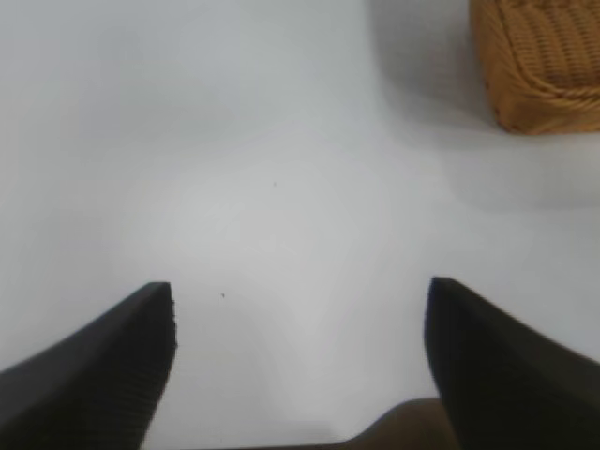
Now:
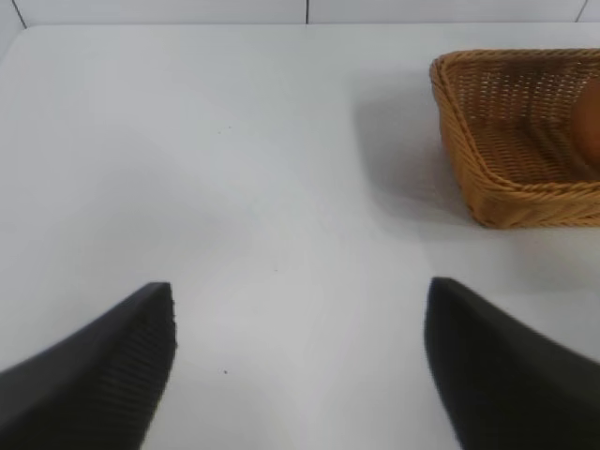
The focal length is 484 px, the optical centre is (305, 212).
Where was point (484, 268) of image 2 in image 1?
[505, 180]
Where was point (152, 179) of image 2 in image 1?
[129, 71]
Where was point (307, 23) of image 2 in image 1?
out of view
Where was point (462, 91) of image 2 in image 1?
out of view
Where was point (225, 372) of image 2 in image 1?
[221, 295]
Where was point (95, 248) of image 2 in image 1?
[70, 156]
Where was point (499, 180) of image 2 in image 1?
[538, 84]
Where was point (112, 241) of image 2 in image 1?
[88, 147]
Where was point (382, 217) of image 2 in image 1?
[394, 120]
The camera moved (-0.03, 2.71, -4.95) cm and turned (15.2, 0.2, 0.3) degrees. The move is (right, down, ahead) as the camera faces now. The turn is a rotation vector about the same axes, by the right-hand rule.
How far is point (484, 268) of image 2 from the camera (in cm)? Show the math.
Match in image 1: (505, 180)
Lens distortion: small
Corrected for the turn = (505, 180) rotated by (-15.2, -0.2, -0.3) degrees = (507, 309)
Parallax in y = 309 - 268 = 41 px
Pixels from centre = 309 - 212 = 97 px
Depth = (focal length * move down - pixels from centre * move ahead) / parallax = (484 * 2.71 - 97 * (-4.95)) / 41 = (1311.64 - (-480.15)) / 41 = 1791.79 / 41 = 43.7 cm
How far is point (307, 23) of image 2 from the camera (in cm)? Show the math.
Match in image 1: out of view, so can't triangulate
Estimated depth ≈ 68.7 cm
